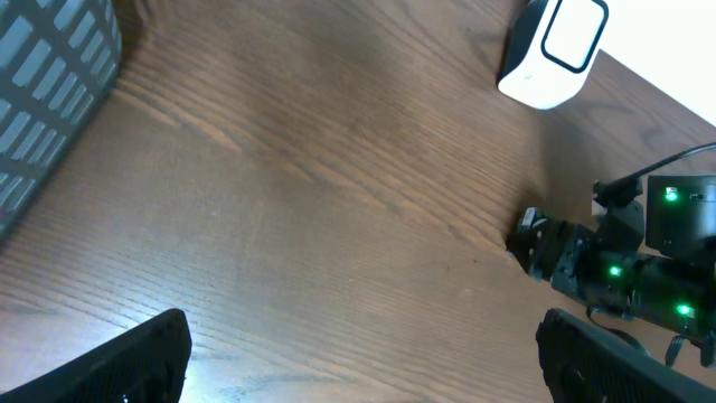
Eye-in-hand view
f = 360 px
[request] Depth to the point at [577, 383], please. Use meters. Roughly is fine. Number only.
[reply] 0.08
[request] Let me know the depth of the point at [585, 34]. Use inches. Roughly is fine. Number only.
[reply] 16
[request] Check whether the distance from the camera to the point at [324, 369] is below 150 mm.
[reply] No.
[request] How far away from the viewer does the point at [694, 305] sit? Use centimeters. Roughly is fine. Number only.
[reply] 26
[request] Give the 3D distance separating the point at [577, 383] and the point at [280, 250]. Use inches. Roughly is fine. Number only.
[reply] 12
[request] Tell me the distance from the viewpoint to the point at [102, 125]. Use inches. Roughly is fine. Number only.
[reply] 13
